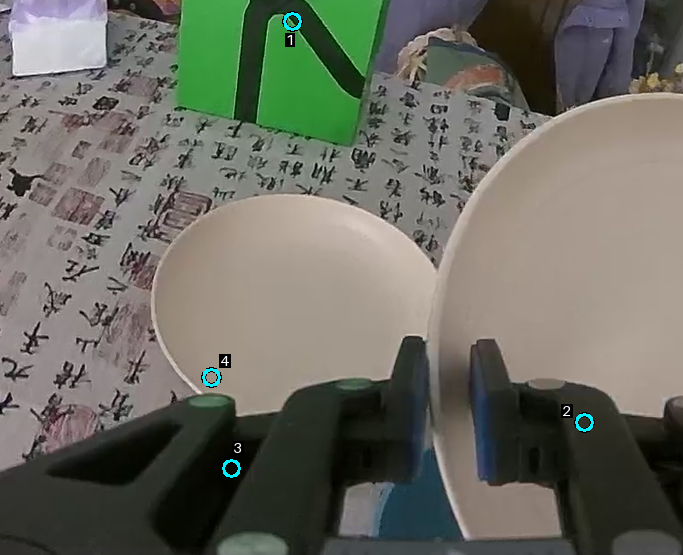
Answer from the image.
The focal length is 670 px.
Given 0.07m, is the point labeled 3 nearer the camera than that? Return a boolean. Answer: false
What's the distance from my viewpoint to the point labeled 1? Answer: 0.556m
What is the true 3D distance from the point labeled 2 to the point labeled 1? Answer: 0.531m
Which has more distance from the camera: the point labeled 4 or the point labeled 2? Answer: the point labeled 4
